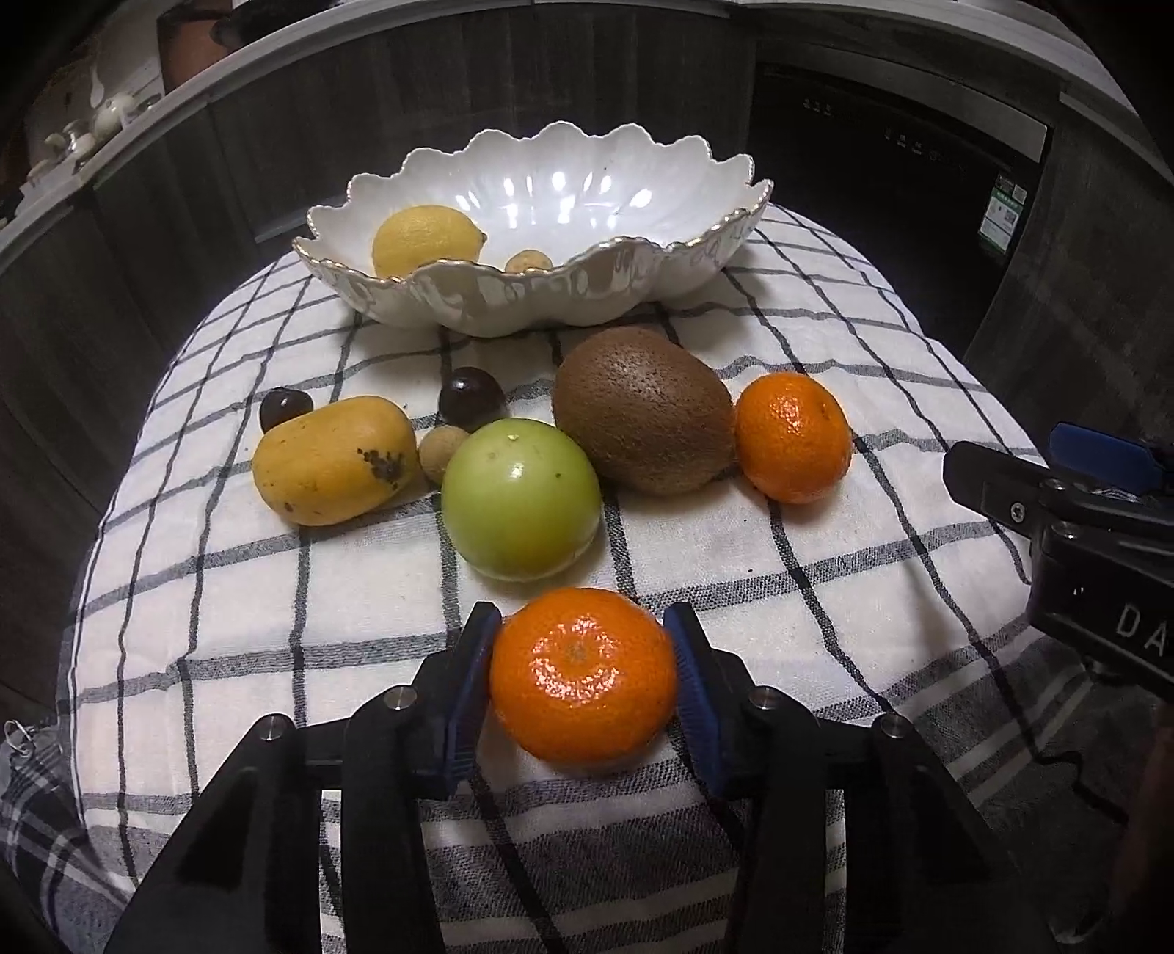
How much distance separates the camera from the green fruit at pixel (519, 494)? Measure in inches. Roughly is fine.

About 5 inches.

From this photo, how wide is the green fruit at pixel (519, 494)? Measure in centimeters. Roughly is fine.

About 4 centimeters.

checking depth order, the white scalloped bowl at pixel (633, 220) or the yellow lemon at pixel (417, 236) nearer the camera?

The yellow lemon.

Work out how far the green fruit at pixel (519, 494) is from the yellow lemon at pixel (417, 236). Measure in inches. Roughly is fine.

About 7 inches.

